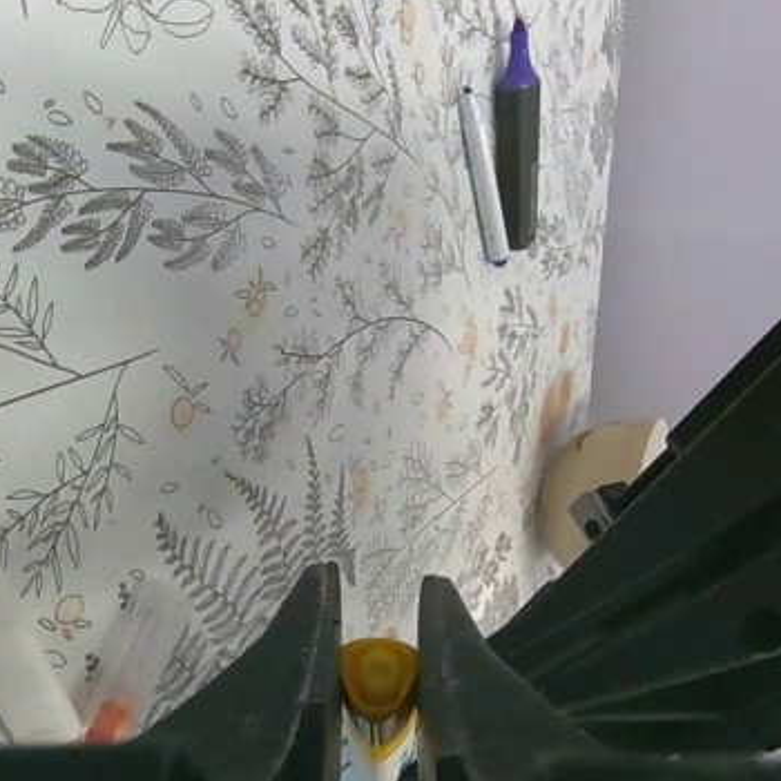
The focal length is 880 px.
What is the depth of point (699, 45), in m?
0.61
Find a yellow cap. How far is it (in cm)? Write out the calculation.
Position in the image: (378, 666)
Endpoints: (379, 639), (379, 719)
Apparent size = 719 - 639 = 80 px
Real size ~ 1.1 cm
Distance from the camera = focal length * real size / apparent size = 880 * 1.1 / 80 = 12.1 cm
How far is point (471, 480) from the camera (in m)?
0.43
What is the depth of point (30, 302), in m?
0.17
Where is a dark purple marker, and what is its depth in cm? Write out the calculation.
Position in the image: (518, 92)
Endpoints: (516, 18), (516, 248)
Apparent size = 248 - 18 = 230 px
Real size ~ 9.7 cm
Distance from the camera = focal length * real size / apparent size = 880 * 9.7 / 230 = 37.1 cm
